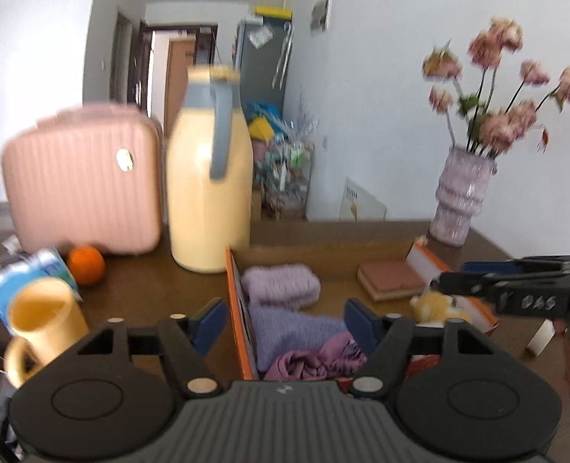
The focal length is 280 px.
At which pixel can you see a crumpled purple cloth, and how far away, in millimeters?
[315, 363], 250 millimeters

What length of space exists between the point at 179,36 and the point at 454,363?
16.767 ft

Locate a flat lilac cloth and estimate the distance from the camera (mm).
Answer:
[288, 332], 296 mm

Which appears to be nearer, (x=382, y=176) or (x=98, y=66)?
(x=382, y=176)

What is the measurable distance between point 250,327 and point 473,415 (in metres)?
0.298

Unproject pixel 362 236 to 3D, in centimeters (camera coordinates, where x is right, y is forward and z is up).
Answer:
(17.3, 61.8, -1.2)

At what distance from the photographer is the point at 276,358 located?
9.84 inches

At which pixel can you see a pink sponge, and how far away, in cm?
(391, 279), 42.6 cm

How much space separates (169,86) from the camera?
3.981 m

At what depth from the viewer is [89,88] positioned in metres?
1.915

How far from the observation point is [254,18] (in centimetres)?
229.6

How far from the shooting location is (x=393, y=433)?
41mm

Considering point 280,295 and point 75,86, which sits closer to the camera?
point 280,295

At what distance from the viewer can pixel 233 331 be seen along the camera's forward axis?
0.338 metres

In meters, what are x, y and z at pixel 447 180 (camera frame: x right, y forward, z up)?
(0.397, 0.603, 0.125)

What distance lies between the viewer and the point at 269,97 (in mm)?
2760

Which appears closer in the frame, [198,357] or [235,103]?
[198,357]

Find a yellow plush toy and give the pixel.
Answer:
(434, 306)

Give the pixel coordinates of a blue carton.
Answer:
(30, 272)

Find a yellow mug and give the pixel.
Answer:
(42, 321)

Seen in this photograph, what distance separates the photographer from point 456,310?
0.337 metres

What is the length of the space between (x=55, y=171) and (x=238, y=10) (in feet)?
14.799

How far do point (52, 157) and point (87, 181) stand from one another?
75 millimetres
